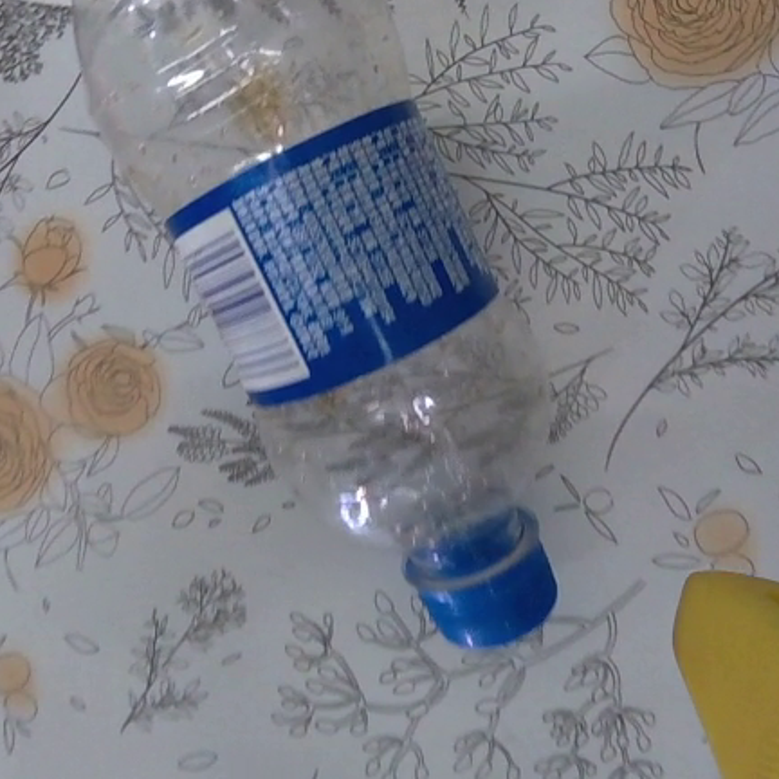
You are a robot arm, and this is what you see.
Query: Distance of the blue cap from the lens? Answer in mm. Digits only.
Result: 147
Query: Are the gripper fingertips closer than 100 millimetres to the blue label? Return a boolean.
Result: true
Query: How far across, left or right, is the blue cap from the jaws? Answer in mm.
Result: right by 33
